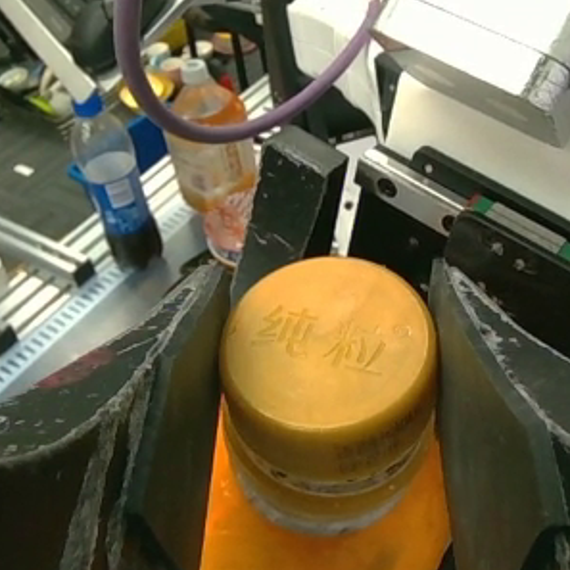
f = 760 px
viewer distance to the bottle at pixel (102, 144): 0.806 m
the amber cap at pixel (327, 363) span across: 0.035 m
